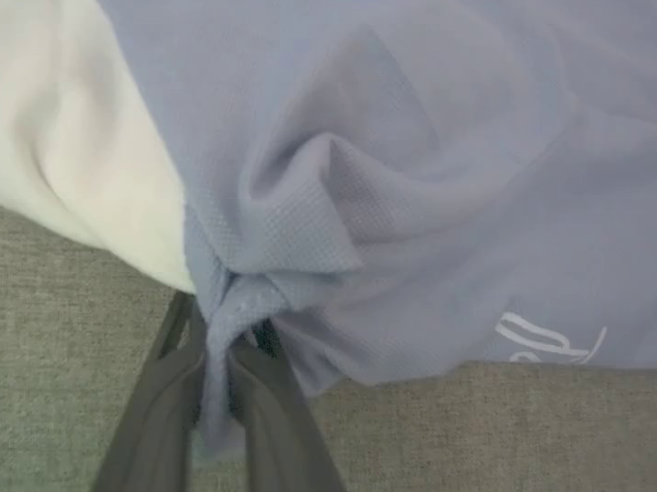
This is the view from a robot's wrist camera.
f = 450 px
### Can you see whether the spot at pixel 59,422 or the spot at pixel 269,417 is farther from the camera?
spot at pixel 59,422

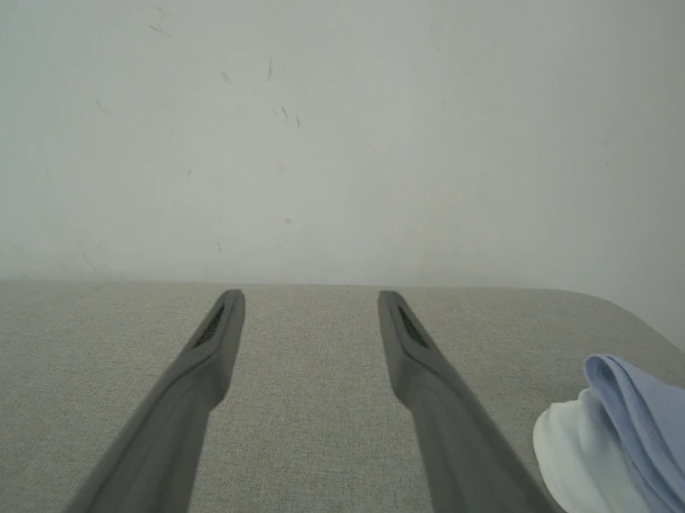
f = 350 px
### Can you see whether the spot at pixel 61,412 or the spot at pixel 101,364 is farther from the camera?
spot at pixel 101,364

